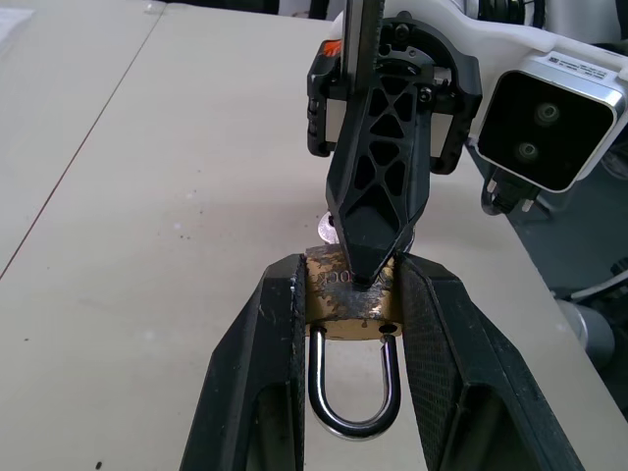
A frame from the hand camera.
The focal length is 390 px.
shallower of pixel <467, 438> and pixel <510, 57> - pixel <467, 438>
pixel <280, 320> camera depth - 6.9cm
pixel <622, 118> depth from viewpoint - 12.8cm
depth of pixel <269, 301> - 7.4cm
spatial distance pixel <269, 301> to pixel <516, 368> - 4.4cm
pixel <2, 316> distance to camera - 21.6cm
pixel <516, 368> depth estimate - 6.1cm
